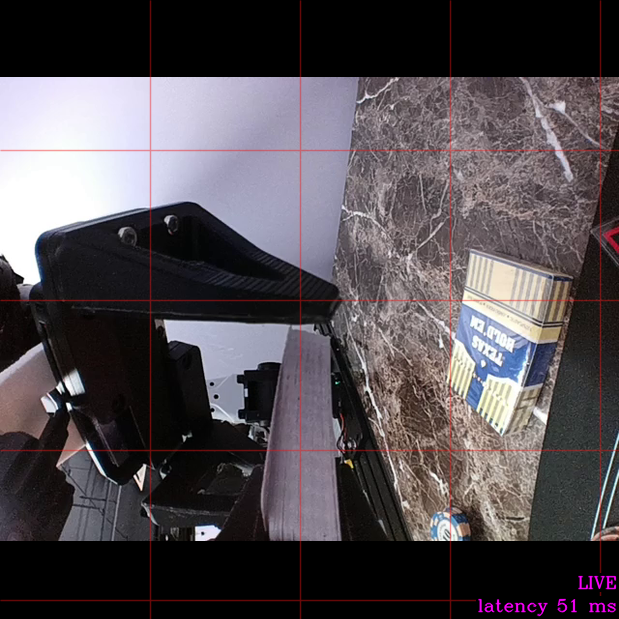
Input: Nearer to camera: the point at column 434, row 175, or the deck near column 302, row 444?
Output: the deck near column 302, row 444
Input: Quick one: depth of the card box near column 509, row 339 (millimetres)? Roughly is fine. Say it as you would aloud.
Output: one hundred forty-eight millimetres
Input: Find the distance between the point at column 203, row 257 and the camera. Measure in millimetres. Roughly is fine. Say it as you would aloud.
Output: one hundred seventeen millimetres
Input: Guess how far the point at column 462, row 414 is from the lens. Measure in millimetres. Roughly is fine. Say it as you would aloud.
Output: two hundred thirteen millimetres
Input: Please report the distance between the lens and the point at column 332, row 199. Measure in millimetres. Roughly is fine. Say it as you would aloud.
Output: five hundred twenty millimetres
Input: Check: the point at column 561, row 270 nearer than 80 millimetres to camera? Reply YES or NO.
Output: NO
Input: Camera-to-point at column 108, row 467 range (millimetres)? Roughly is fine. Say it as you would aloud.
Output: one hundred fourteen millimetres
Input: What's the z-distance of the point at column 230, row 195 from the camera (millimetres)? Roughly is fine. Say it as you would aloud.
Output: four hundred ninety-four millimetres
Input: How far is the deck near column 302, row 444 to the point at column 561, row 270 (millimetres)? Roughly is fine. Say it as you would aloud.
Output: one hundred fifty-two millimetres
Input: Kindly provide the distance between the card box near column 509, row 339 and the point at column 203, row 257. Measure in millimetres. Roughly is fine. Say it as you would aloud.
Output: one hundred fifty-one millimetres
